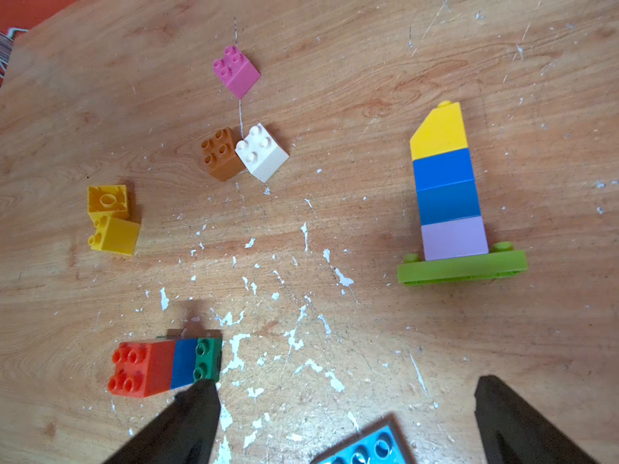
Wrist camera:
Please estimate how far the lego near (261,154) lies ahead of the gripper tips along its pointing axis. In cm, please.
16.6
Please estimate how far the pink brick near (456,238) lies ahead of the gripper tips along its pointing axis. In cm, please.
7.0
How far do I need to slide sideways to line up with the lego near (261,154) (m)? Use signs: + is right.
-0.072
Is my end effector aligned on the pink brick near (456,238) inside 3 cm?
No
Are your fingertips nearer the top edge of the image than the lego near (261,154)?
No
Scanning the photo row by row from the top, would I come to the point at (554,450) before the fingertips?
No
